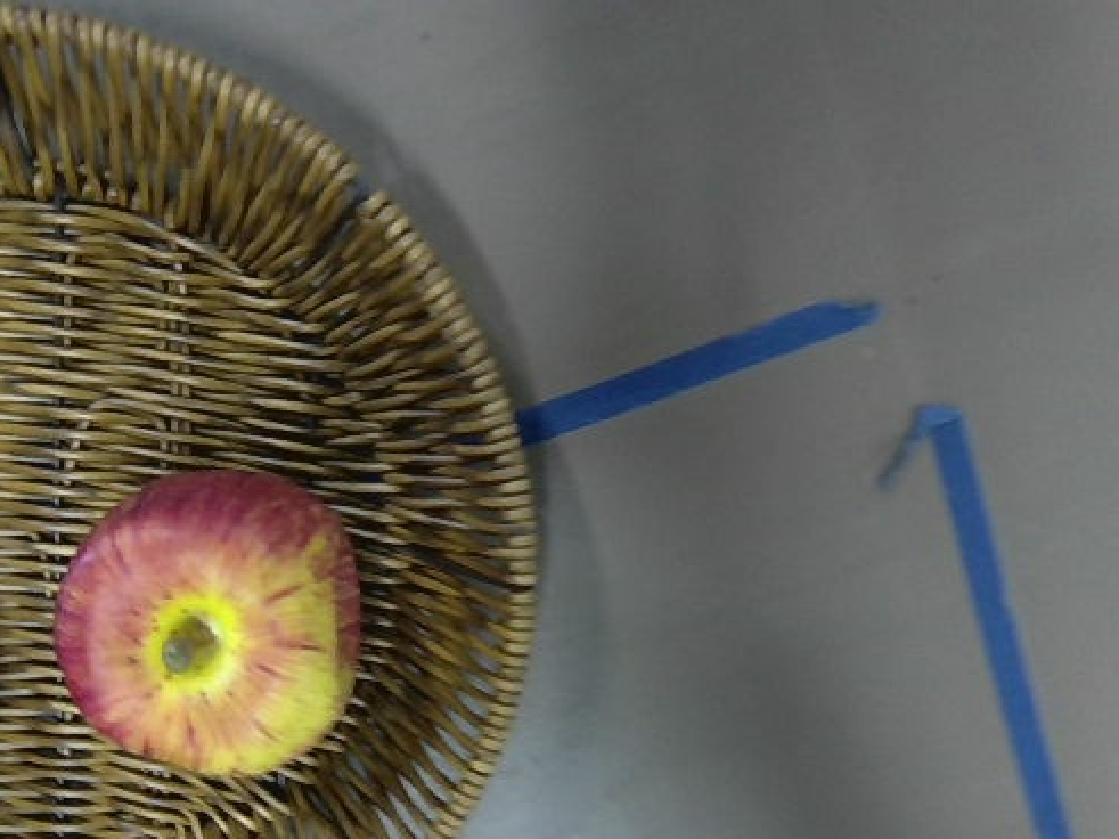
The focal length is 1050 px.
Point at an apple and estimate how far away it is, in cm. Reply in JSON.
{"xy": [210, 593], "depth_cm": 22.8}
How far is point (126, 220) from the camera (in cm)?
25.8
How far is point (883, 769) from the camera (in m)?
0.281
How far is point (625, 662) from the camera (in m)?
0.274
